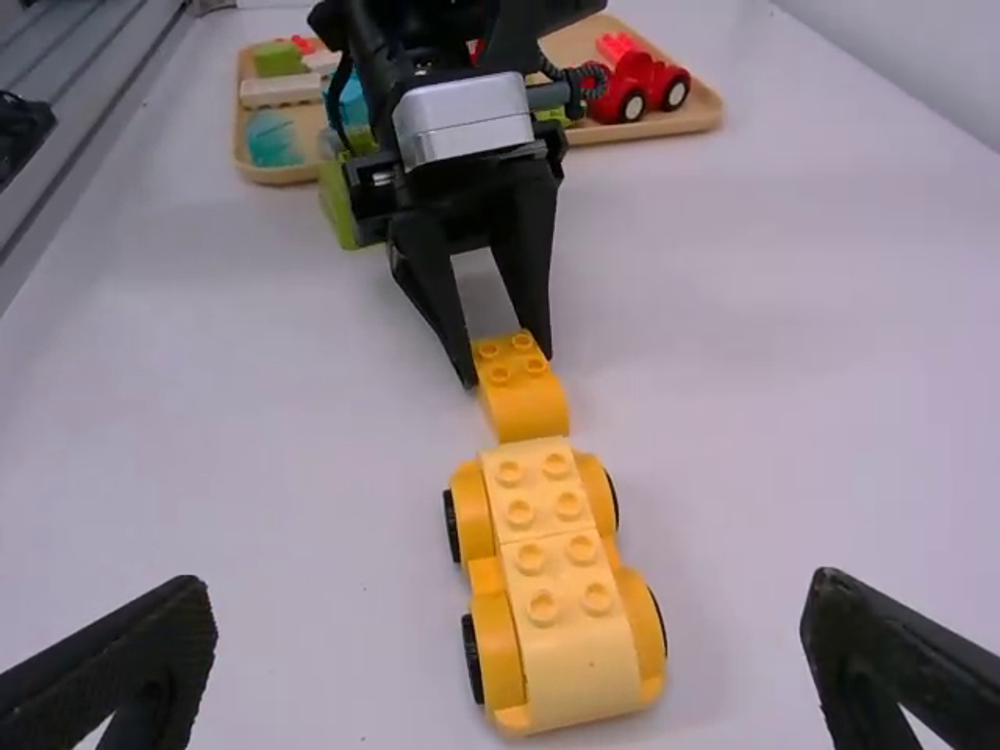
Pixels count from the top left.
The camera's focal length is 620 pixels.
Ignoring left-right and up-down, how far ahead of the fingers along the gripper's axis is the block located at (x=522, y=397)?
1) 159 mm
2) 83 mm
1)
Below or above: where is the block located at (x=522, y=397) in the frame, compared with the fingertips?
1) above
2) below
1)
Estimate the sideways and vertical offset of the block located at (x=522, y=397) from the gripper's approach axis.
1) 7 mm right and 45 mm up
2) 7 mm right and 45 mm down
2)
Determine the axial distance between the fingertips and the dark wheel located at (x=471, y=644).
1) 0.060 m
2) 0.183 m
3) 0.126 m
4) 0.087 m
1)
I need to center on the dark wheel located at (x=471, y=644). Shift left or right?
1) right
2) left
2)
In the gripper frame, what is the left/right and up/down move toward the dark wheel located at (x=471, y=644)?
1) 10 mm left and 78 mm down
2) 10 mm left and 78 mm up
1)
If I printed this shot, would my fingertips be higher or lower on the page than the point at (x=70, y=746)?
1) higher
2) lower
1)
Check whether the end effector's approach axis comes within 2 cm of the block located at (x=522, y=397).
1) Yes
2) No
2)
